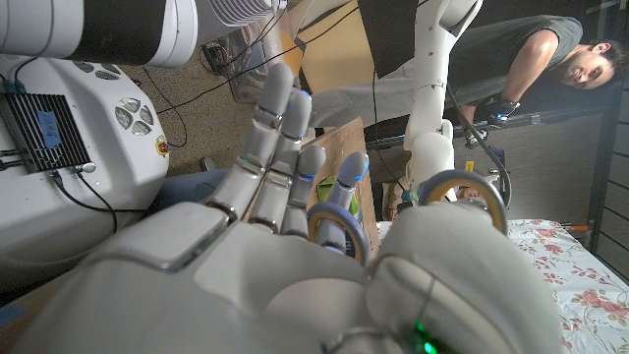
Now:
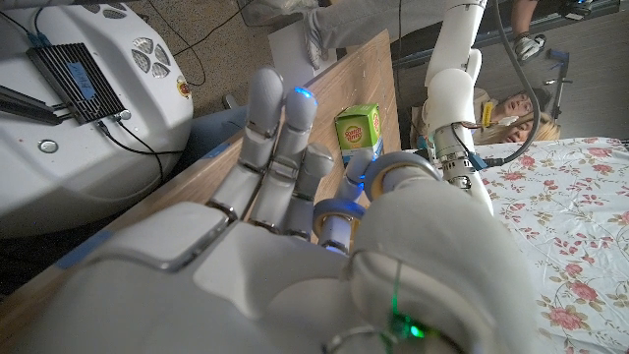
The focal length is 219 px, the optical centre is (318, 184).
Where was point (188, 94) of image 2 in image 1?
[165, 153]
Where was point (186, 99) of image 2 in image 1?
[162, 158]
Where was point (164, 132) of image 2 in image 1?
[130, 188]
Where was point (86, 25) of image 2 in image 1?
[74, 80]
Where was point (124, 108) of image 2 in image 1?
[89, 161]
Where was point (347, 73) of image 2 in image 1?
[328, 147]
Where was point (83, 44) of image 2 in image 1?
[63, 96]
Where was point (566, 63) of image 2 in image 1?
[503, 157]
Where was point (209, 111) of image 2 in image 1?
[185, 172]
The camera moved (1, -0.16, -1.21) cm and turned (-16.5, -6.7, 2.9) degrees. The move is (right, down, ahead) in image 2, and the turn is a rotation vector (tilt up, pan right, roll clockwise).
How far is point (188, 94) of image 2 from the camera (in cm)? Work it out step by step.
In image 1: (165, 153)
Lens distortion: small, but non-square pixels can throw off triangulation
Estimated depth ≈ 66.9 cm
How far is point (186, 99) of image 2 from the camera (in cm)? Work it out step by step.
In image 1: (162, 158)
Lens distortion: small, but non-square pixels can throw off triangulation
Estimated depth ≈ 65.9 cm
